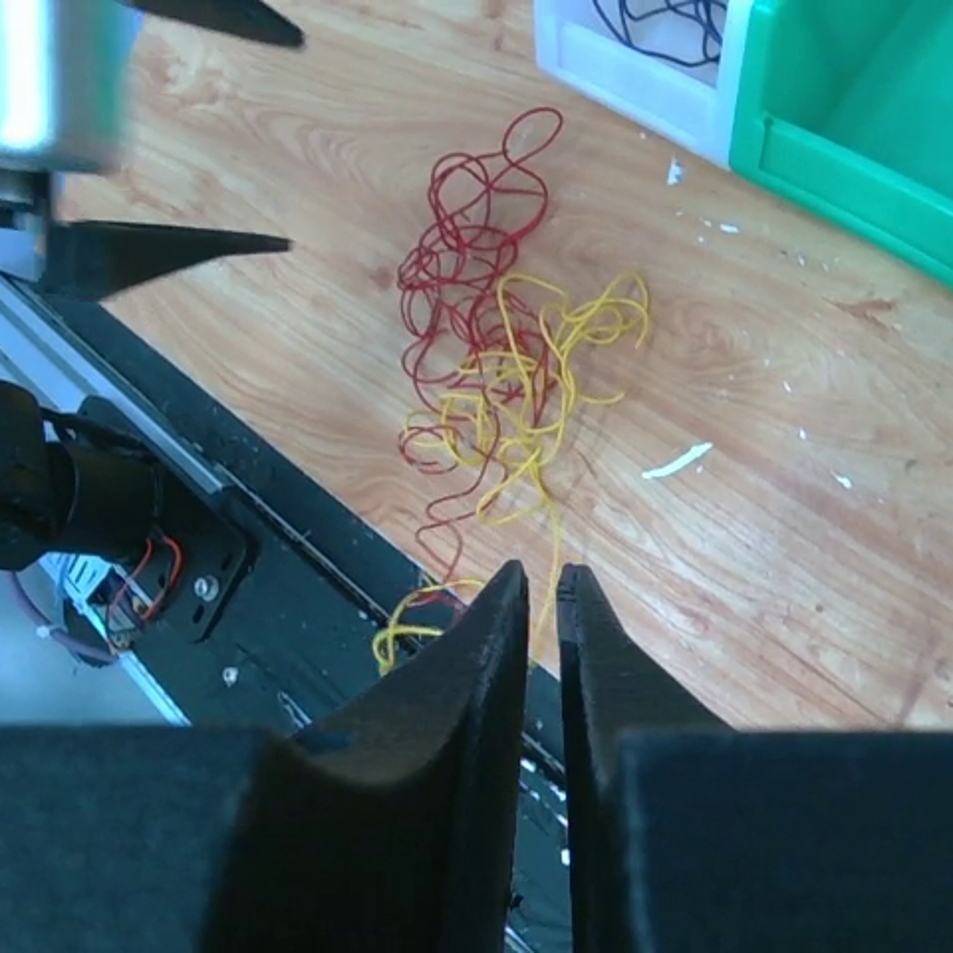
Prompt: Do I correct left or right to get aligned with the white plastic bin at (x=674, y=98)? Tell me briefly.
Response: Confirmed: right.

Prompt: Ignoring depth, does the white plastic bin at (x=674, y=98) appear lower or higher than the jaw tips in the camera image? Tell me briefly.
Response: The white plastic bin at (x=674, y=98) is higher in the camera image.

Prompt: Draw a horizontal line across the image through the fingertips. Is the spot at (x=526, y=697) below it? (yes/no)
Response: Yes.

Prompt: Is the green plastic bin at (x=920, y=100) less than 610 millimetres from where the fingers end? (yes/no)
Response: yes

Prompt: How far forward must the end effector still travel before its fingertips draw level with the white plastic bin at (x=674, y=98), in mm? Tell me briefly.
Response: 267 millimetres along the approach axis.

